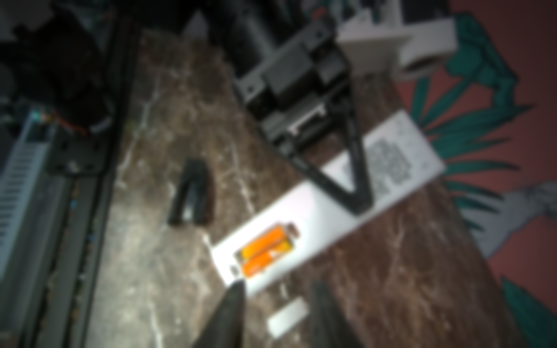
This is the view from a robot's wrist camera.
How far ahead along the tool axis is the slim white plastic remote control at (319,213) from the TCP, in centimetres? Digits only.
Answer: 5.6
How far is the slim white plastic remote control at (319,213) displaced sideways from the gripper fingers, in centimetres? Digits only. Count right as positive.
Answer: 3.4
